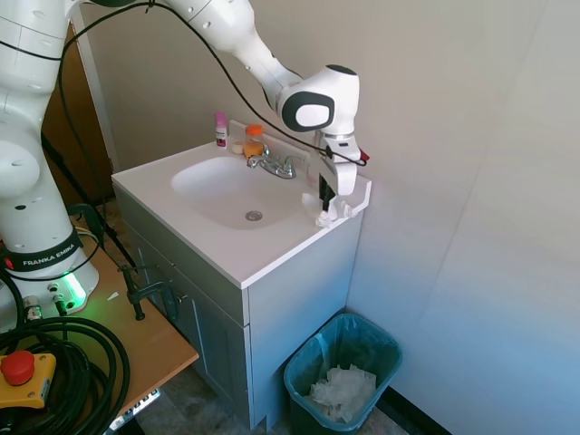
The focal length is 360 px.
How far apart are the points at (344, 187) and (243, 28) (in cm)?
36.8
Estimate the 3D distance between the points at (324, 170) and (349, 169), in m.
0.093
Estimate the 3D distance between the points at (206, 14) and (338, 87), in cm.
28.0
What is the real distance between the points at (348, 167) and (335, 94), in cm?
15.1
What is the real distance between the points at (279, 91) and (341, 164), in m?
0.198
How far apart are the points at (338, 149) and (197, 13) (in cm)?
36.2
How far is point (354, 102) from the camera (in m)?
0.739
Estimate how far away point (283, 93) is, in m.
0.717
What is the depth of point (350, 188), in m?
0.784
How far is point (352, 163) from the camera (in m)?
0.767
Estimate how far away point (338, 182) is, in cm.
76.9
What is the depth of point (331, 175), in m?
0.808
